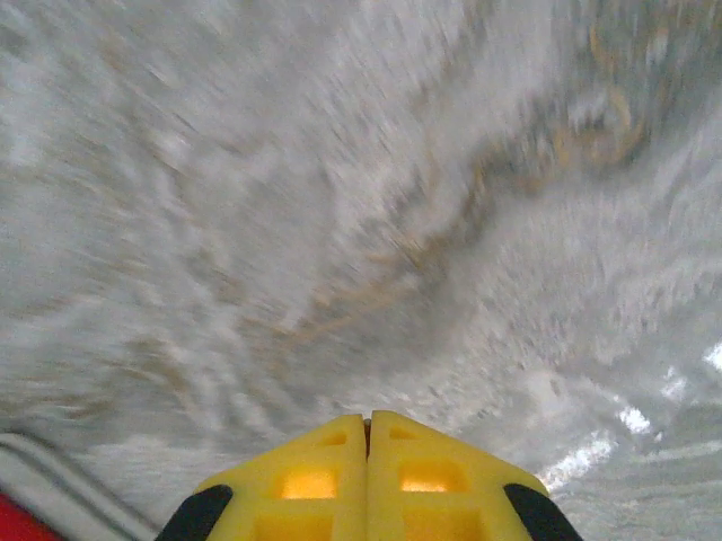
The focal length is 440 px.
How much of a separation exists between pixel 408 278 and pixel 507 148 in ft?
0.173

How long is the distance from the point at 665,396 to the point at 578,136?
0.085 m

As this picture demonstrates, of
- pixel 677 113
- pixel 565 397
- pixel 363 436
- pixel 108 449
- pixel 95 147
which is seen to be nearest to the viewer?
pixel 363 436

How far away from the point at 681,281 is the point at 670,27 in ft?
0.237

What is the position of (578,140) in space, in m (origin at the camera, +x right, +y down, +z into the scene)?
(0.065, -0.039, 0.132)

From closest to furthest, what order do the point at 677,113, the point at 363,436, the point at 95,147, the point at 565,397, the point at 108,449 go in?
the point at 363,436 < the point at 677,113 < the point at 565,397 < the point at 95,147 < the point at 108,449

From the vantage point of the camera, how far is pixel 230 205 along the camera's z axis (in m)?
0.165

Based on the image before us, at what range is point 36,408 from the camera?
208 mm

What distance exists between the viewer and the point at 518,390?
14.8cm

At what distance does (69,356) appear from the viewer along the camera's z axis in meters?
0.198

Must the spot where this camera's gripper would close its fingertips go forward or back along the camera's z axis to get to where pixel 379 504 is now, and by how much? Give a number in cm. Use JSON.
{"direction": "back", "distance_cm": 3.4}

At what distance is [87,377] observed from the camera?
0.646 ft

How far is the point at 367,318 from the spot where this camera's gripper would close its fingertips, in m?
0.068

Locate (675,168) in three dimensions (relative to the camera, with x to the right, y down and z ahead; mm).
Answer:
(91, -30, 127)

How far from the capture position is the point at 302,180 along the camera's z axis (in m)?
0.156

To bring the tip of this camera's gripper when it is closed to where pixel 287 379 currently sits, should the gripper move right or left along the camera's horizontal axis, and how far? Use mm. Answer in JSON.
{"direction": "left", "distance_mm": 30}

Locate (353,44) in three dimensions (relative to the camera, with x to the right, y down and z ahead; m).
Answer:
(-0.003, -0.075, 0.144)

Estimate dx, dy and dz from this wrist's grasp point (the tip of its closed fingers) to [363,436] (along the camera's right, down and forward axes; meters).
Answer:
(-0.001, -0.005, -0.013)

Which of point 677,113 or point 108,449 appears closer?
point 677,113

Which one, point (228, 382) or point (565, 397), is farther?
point (228, 382)

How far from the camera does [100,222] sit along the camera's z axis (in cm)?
18.2

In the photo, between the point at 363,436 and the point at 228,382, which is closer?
the point at 363,436

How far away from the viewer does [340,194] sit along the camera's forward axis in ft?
0.504

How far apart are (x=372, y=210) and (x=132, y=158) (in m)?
0.100

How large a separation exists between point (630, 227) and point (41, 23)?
0.229 m

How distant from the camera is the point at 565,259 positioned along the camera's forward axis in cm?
13.8
